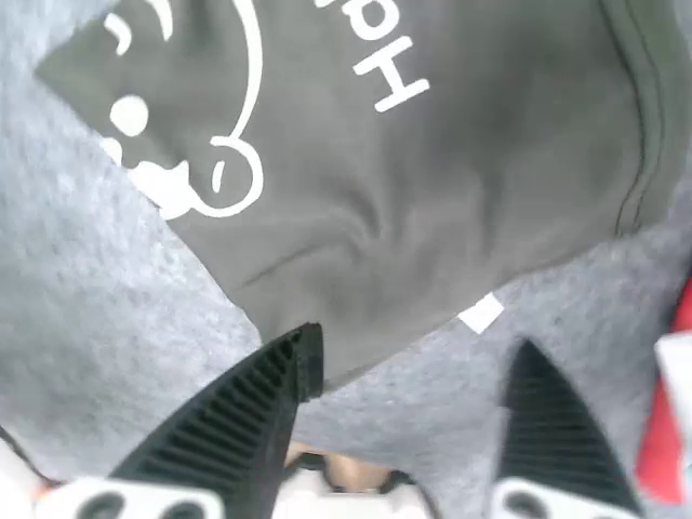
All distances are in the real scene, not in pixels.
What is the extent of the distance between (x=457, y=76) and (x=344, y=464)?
0.681 feet

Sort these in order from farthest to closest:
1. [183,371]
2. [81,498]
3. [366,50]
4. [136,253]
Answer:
[183,371]
[136,253]
[366,50]
[81,498]

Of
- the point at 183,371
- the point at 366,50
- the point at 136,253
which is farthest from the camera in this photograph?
the point at 183,371

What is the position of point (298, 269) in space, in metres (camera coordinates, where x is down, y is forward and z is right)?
(0.004, 0.209, -0.025)

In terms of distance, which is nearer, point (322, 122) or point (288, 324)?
point (322, 122)

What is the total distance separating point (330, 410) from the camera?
0.807 feet

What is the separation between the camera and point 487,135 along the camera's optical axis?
18.0 centimetres

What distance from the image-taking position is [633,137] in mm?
179

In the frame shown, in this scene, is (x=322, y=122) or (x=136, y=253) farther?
(x=136, y=253)

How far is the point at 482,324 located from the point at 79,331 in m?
0.185

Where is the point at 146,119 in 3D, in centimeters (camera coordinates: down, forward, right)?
(-5.2, 18.0, -7.7)

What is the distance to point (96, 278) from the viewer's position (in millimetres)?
214

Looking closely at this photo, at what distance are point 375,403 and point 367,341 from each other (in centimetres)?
3.8

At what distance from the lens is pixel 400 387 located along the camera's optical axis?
0.236 m

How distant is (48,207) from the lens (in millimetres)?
198

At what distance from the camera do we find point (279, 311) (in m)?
0.220

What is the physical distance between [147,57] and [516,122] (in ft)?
0.434

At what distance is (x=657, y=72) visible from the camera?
0.168m

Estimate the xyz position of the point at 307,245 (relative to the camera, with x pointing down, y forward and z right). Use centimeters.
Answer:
(-0.6, 20.3, -2.0)

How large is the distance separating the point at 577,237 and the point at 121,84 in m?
0.183

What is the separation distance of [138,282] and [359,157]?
11.2 cm

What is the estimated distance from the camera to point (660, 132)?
178 mm
